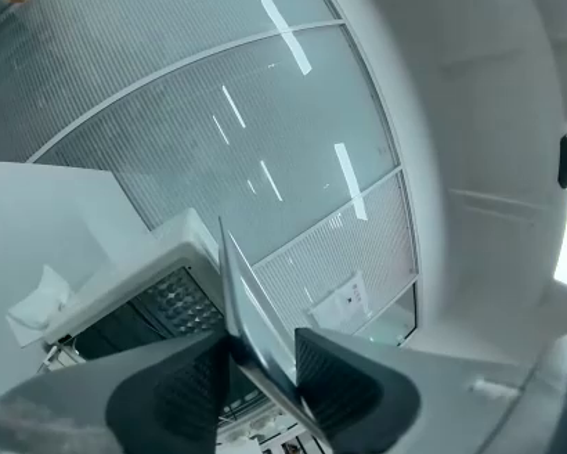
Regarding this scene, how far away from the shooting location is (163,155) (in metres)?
0.817

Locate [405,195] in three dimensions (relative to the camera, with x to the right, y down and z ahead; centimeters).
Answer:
(94.7, -23.4, 150.8)

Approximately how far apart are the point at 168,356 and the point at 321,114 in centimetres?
126.5

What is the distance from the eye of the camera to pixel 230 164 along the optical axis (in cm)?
94.6

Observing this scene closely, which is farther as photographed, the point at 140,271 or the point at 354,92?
the point at 354,92

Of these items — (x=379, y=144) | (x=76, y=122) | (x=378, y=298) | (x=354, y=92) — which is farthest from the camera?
(x=378, y=298)

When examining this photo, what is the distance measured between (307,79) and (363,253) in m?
1.161

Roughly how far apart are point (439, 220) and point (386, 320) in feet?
3.515

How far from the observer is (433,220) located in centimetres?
177.3

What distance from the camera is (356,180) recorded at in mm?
1280

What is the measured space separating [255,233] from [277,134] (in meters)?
0.522

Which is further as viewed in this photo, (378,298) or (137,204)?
(378,298)

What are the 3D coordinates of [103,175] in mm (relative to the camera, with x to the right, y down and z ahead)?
(-689, -201, 613)

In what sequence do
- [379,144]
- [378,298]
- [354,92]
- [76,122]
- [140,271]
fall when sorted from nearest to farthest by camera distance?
[140,271] < [76,122] < [354,92] < [379,144] < [378,298]

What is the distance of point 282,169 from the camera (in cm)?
106.2

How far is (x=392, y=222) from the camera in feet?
4.924

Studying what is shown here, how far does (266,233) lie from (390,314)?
1.558 meters

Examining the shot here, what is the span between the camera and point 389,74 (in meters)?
1.249

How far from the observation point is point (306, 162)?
111.1 centimetres

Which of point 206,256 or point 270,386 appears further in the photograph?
point 206,256

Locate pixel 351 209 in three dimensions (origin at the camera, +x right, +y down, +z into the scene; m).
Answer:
(0.435, -0.108, 1.304)

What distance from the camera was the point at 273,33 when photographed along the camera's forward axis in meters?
0.881

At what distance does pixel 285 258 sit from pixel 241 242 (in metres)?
0.275
